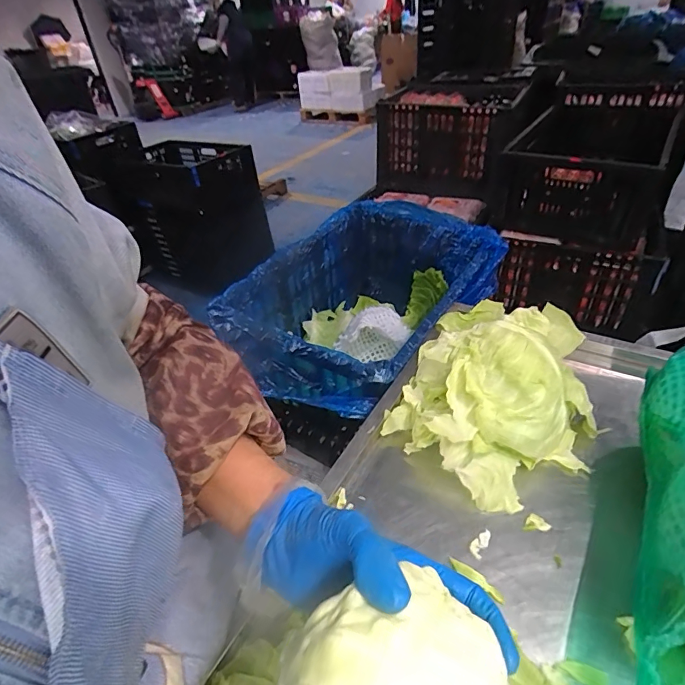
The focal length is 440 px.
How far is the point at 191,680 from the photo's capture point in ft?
0.945

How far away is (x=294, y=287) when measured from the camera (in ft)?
2.830

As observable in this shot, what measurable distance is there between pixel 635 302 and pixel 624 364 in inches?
30.09

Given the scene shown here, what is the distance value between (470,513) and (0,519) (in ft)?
1.340

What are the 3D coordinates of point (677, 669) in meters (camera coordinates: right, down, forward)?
(0.238, 0.233, 0.310)

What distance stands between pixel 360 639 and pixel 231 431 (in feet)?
0.498

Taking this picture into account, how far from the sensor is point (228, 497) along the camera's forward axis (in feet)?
0.947

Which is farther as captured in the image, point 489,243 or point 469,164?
point 469,164

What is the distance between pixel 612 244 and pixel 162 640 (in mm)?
1285

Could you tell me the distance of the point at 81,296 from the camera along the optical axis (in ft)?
0.703

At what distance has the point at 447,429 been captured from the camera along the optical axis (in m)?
0.460

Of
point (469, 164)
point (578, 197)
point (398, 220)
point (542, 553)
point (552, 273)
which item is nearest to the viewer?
point (542, 553)

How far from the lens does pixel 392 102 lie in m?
1.447

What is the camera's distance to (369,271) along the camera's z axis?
1.037 m

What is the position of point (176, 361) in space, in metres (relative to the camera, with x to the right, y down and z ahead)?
(-0.122, 0.014, 0.319)

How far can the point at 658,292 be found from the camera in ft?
3.860

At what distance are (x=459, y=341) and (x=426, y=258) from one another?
47.6cm

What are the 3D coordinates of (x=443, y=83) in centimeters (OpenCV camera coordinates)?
(39.5, -101.6, 171.3)

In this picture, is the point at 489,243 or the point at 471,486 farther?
the point at 489,243

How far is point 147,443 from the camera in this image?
0.751 ft

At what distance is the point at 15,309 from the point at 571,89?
6.117 ft

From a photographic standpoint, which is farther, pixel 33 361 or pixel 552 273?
pixel 552 273

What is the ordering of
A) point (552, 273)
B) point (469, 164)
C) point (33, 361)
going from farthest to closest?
point (469, 164) → point (552, 273) → point (33, 361)
